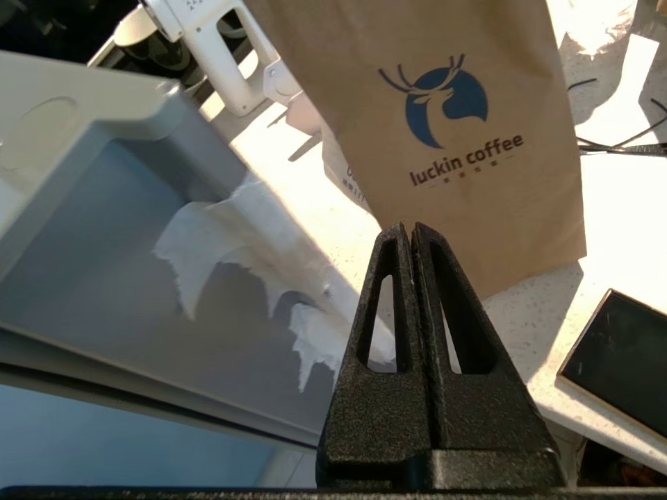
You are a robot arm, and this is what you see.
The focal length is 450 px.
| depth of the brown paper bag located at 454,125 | 25.4cm |
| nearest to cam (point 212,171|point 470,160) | point 212,171 |
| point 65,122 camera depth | 9.6cm |
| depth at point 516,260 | 32.3cm |
